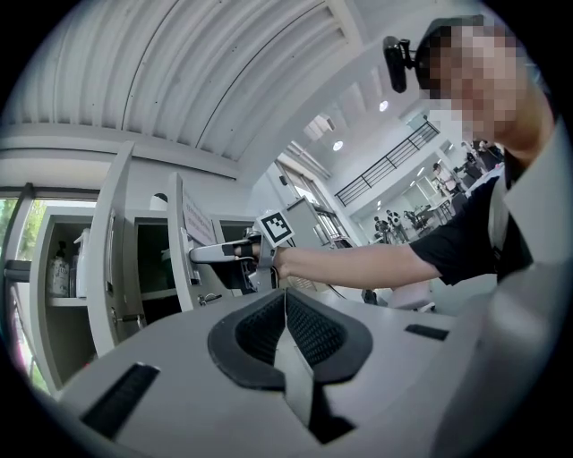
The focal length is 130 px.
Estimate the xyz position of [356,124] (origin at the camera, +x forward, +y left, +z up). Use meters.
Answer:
(4.118, -2.717, 3.899)

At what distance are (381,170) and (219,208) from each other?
6288 mm

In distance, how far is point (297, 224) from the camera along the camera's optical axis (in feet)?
2.07

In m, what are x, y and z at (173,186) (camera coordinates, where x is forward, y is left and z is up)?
(0.218, 0.225, 0.079)

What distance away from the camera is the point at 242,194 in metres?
1.45

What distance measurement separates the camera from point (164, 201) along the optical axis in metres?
0.39

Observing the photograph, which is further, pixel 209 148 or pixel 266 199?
pixel 266 199

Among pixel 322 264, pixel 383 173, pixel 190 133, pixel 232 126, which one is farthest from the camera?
pixel 383 173

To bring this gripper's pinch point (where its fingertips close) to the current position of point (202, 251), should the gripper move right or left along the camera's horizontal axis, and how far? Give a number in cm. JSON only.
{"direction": "left", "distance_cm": 14.3}

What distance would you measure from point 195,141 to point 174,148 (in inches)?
8.81

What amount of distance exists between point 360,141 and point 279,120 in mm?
5678

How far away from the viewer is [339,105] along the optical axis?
3.21m

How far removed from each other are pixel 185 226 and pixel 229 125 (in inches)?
52.13

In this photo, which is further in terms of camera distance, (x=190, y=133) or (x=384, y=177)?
(x=384, y=177)

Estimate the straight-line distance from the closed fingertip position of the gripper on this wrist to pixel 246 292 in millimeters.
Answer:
184

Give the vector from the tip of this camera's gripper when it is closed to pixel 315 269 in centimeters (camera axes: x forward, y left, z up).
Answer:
(13.3, -4.7, -2.9)

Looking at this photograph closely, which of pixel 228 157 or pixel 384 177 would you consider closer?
pixel 228 157

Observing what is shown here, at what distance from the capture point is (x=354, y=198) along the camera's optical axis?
18.305ft

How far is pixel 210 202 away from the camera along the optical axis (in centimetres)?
107.8

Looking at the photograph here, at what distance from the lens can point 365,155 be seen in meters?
4.99

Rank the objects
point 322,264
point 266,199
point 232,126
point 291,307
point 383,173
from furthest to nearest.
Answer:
point 383,173 > point 266,199 > point 232,126 > point 322,264 > point 291,307

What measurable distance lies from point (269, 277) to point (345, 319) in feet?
0.62

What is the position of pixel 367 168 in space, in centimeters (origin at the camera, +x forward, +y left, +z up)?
(528.5, -367.2, 259.4)

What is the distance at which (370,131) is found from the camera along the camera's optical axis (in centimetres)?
449.1

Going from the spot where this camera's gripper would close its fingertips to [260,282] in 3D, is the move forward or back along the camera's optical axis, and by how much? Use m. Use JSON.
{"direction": "forward", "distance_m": 0.116}

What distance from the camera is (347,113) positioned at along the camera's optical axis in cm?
356.6

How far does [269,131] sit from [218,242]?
47.64 inches
